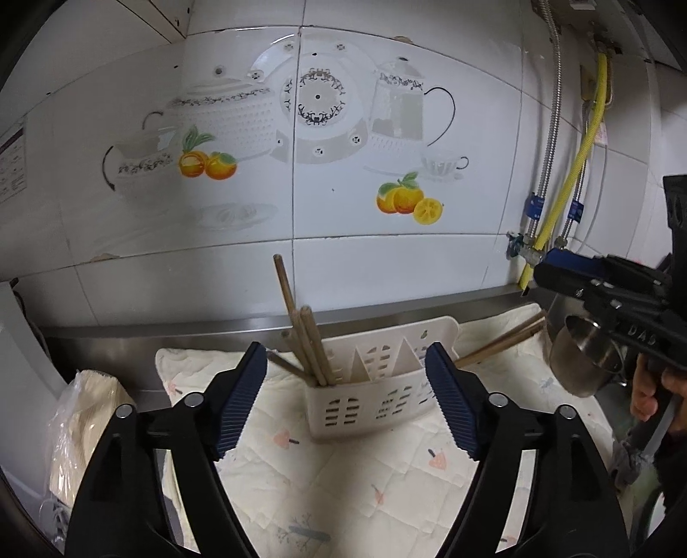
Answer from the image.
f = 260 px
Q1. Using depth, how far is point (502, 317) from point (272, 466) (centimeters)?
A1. ~47.4 cm

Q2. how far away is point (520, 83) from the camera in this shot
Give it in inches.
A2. Roughly 10.0 in from the viewpoint.

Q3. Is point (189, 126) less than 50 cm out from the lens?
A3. yep

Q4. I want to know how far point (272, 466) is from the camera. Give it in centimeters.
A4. About 25.7 cm from the camera.

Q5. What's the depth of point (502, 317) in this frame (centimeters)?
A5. The depth is 45.7 cm.

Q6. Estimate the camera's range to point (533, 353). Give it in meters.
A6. That's 0.444 m.

